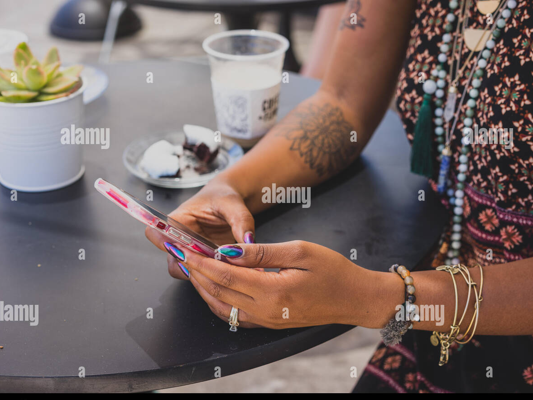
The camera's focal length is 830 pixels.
- required jaw opening for the clear plastic cup at (246,82): 8.0 cm.
- est. length of the small plate at (187,173): 13.1 cm.
- farthest of the clear plastic cup at (246,82) and the pink phone case at (158,220): The clear plastic cup.
- the chocolate cake slice at (201,143) real width: 3.2 cm.
- length of the clear plastic cup at (246,82): 13.2 cm.
- the chocolate cake slice at (201,143) camera range: 90.1 cm.
- real length of the gold bangle bracelet at (454,325): 9.8 cm.
